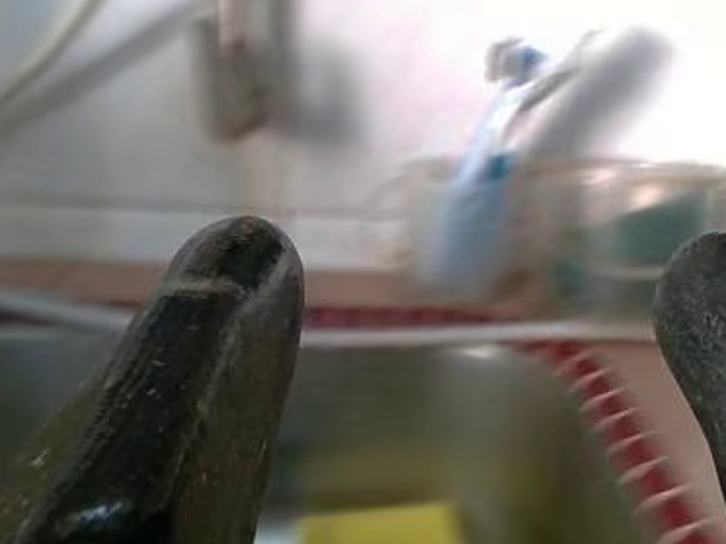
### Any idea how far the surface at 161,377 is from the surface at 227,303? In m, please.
0.012

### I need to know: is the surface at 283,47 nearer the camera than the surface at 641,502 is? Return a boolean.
False

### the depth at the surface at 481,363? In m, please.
0.449

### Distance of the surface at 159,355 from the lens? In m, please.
0.070

